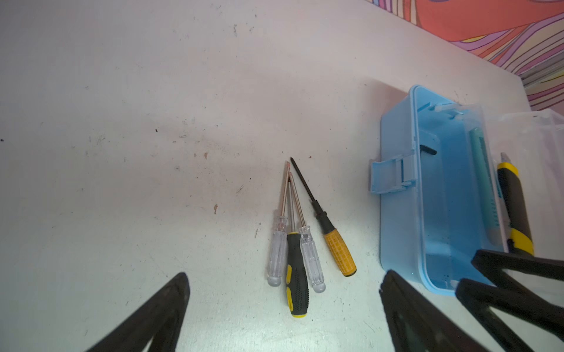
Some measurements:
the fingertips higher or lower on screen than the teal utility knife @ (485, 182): Lower
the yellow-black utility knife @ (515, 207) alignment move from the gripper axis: 0.315 m right, 0.069 m down
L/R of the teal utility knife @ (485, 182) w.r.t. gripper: Right
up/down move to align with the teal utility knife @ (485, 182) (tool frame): 0.043 m down
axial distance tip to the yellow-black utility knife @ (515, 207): 0.151 m
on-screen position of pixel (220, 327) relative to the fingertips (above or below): Below
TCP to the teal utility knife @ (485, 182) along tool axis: 0.167 m
